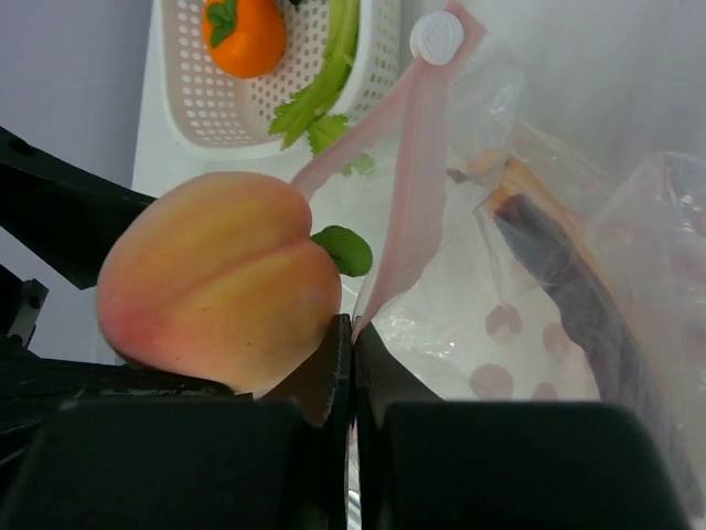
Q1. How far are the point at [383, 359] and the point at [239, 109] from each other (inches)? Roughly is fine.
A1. approximately 17 inches

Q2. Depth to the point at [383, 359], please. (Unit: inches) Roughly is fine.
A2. approximately 4 inches

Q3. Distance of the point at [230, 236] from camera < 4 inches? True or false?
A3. false

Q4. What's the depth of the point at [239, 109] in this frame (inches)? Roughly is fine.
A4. approximately 18 inches

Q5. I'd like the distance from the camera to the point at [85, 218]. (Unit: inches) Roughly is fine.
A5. approximately 6 inches

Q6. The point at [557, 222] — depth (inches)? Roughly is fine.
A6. approximately 12 inches

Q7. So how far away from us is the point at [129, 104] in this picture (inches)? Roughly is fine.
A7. approximately 24 inches

